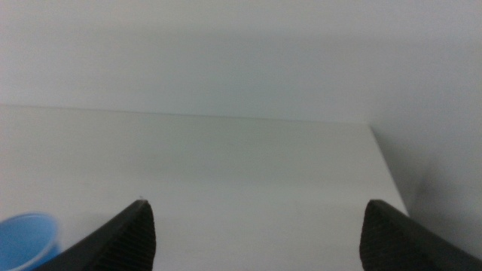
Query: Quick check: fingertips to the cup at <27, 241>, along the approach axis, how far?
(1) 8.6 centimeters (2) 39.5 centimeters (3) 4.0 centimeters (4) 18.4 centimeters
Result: (4)
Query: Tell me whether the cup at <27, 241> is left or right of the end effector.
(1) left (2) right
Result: (1)
